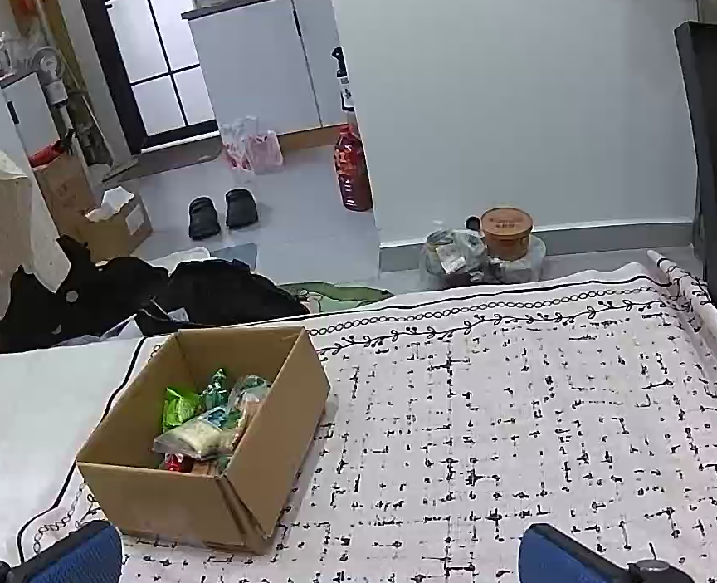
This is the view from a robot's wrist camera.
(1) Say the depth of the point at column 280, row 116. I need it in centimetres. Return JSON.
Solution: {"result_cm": 273}
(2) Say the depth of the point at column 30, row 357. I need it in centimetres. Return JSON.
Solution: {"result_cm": 81}
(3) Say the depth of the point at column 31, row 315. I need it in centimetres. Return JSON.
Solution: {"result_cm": 149}
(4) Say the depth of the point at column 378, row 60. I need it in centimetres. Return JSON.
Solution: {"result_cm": 147}
